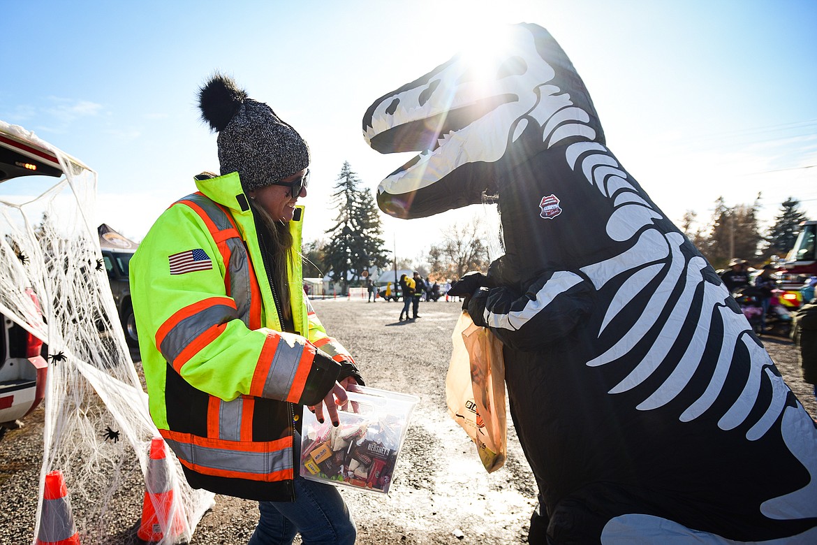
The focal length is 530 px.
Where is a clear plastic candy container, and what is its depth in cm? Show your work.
Location: (357, 440)
Opposite edges: (304, 478), (417, 397)
Size in the image = √((417 - 304)² + (478 - 397)²) = 139 px
True size ≈ 34.8 cm
Depth = focal length · true size / size in the image = 530 · 34.8 / 139 = 132.7 cm
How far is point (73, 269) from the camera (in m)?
1.94
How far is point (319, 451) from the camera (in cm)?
130.9
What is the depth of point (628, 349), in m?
1.13
